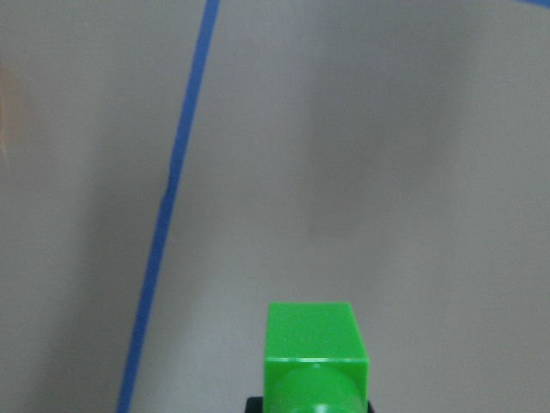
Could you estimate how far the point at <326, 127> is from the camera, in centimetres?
30.0cm
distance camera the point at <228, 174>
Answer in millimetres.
301mm
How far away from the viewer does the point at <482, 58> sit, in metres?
0.297m
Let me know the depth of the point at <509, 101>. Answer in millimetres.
298mm
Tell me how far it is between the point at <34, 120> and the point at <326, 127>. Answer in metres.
0.221m
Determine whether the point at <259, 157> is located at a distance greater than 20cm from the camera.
Yes
